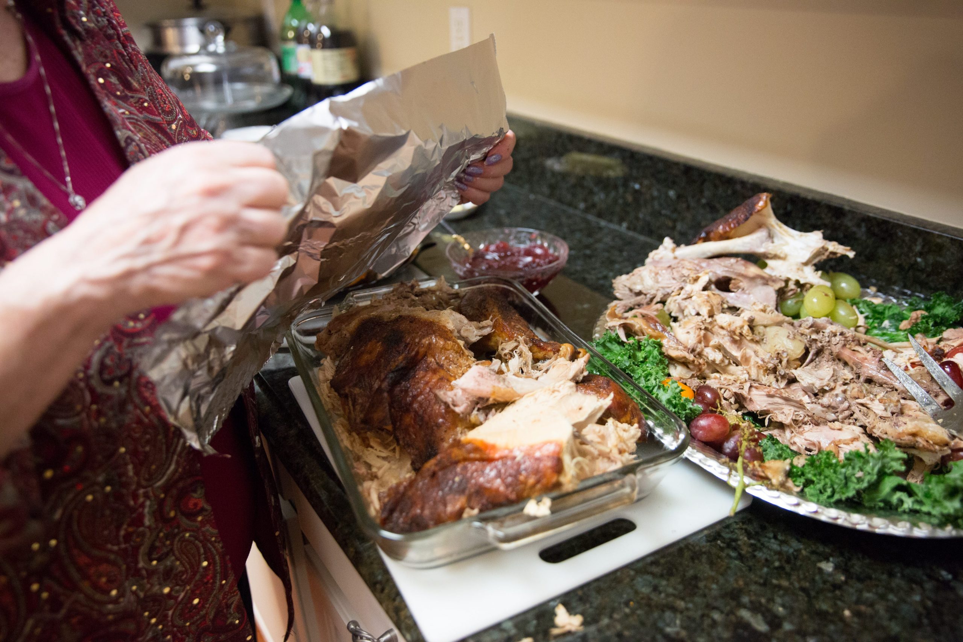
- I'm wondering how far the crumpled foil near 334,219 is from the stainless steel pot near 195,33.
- Around 1386 millimeters, point to point.
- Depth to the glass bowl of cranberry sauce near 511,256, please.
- It's about 919 millimeters away.
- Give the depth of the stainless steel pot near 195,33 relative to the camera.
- 1693 millimeters.
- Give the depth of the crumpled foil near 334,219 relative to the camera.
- Around 558 millimeters.
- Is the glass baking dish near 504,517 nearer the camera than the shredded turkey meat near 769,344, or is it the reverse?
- The glass baking dish is nearer.
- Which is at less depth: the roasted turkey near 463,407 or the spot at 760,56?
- That would be the roasted turkey near 463,407.
